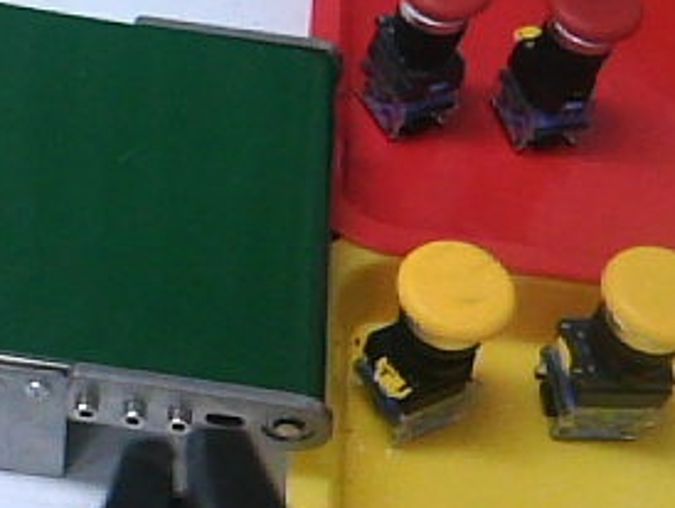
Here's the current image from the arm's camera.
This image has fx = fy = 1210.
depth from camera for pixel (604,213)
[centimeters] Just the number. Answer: 52.1
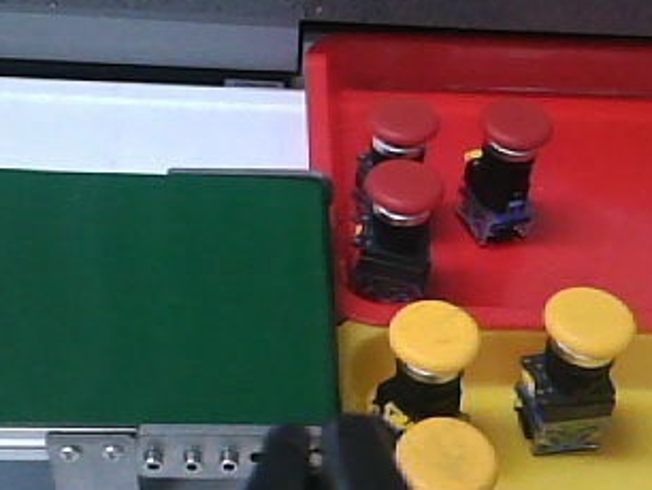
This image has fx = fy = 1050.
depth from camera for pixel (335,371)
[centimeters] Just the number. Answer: 42.5
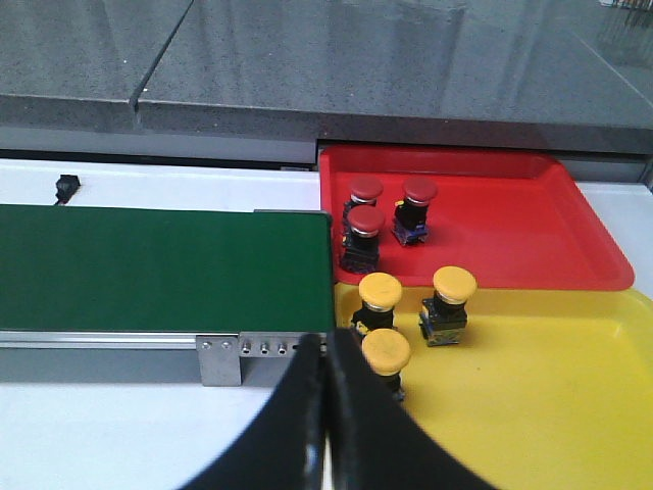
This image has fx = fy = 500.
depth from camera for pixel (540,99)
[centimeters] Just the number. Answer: 67.6
